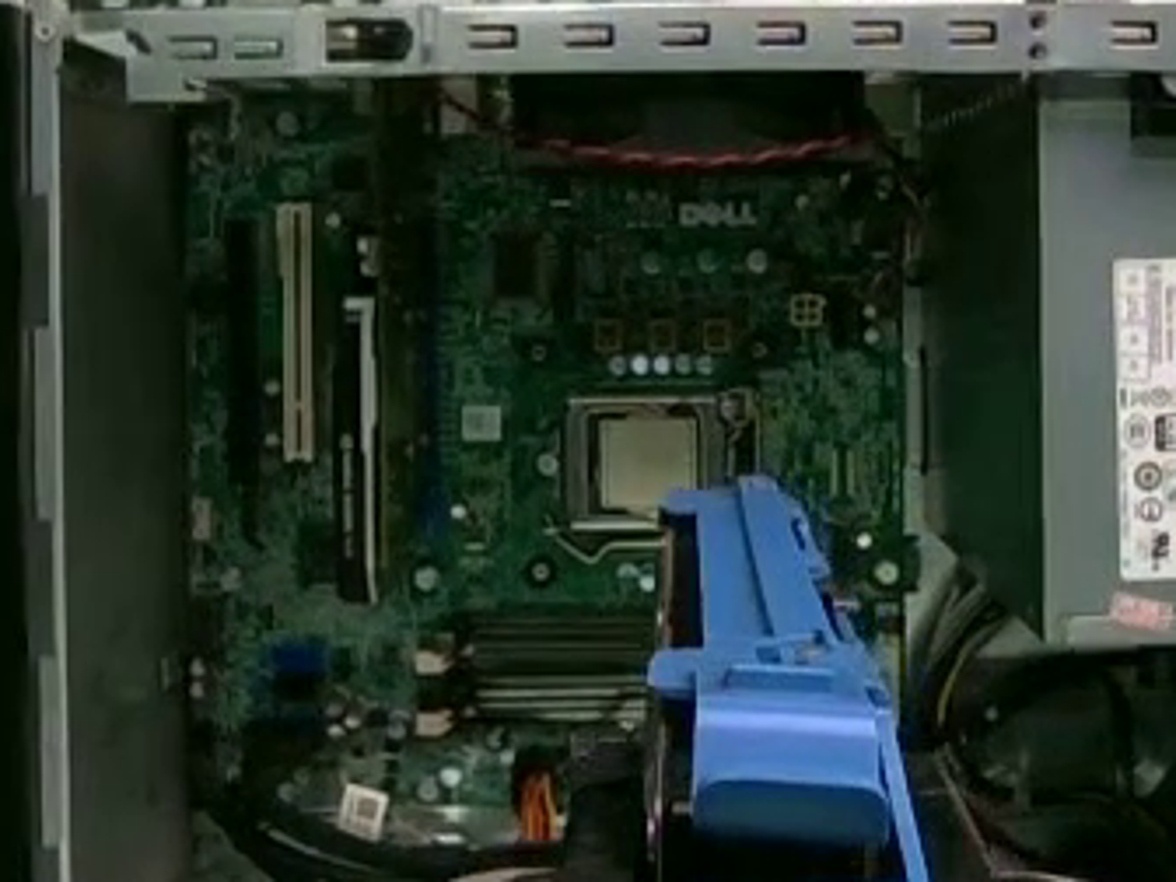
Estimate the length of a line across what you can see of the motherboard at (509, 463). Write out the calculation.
Actual span ≈ 24.3 cm
Edge pixels: (190, 463), (904, 463)
Apparent span = 904 − 190 = 714 px
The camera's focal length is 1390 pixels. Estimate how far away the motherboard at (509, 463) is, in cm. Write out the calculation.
Depth = focal length × actual span ÷ apparent span = 1390 × 24.3 ÷ 714 = 47.3 cm
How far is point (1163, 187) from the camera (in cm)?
33.4
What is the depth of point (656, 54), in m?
0.316
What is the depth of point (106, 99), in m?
0.366
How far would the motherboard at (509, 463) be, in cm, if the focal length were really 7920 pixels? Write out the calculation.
Depth = focal length × actual span ÷ apparent span = 7920 × 24.3 ÷ 714 = 269.5 cm
